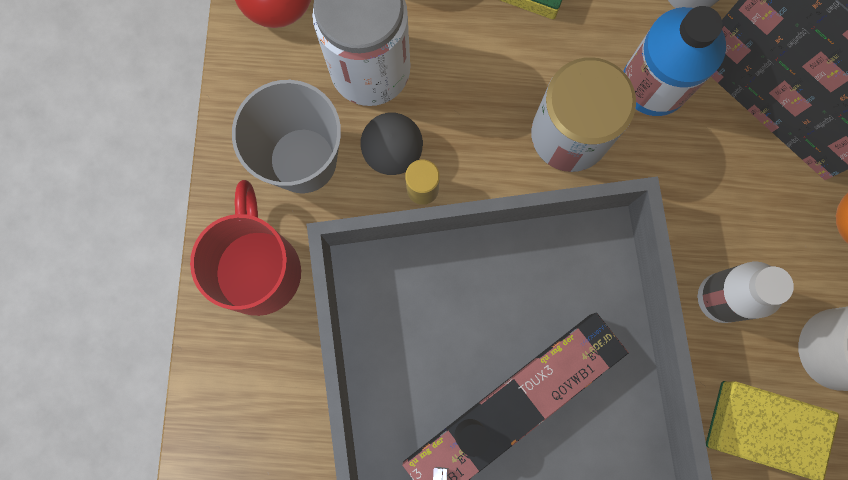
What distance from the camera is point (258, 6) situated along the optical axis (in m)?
0.779

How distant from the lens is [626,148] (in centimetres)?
81.6

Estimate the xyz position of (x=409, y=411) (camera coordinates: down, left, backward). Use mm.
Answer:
(154, 13, -779)

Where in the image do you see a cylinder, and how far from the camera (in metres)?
(422, 181), 0.754 metres

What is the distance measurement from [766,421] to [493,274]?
0.267 metres

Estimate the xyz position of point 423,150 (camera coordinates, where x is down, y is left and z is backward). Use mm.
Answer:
(-84, 0, -816)

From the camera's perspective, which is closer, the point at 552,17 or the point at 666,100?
the point at 666,100

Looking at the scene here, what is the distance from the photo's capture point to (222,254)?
799 mm

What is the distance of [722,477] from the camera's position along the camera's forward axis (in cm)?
77.2

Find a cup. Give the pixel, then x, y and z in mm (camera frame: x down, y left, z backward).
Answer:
(288, 135), at (-98, 127, -815)

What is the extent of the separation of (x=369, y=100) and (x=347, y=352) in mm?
232

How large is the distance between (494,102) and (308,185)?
20.1 cm

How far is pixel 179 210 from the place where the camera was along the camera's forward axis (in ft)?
5.268

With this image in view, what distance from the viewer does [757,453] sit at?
29.21 inches

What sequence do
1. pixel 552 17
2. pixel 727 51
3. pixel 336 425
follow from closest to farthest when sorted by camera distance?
pixel 336 425 → pixel 727 51 → pixel 552 17

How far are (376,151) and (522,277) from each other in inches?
6.94

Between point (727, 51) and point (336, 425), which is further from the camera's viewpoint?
point (727, 51)

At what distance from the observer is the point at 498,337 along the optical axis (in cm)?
78.8

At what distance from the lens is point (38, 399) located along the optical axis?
155.7 centimetres
